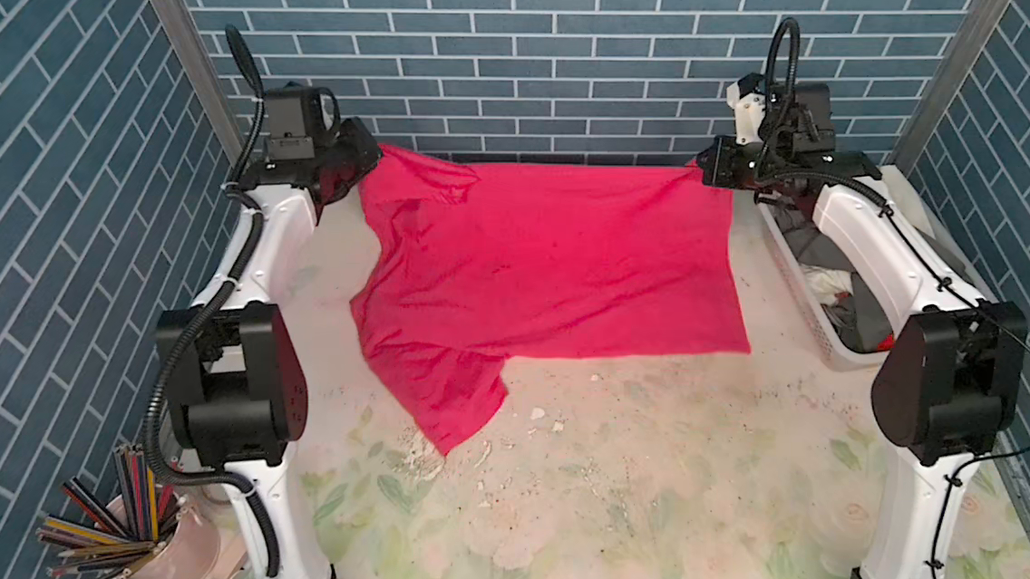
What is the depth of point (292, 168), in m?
0.702
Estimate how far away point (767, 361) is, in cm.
99.9
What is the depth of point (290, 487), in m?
0.605
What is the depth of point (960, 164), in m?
1.079
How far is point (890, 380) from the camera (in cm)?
56.6
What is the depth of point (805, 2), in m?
0.995
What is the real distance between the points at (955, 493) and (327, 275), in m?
0.898
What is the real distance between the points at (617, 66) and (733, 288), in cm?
40.5
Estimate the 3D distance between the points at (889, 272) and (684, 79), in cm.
59.4
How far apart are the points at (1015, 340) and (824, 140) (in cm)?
29.6
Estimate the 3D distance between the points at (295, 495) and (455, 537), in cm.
29.2
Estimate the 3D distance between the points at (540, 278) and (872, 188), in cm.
57.4
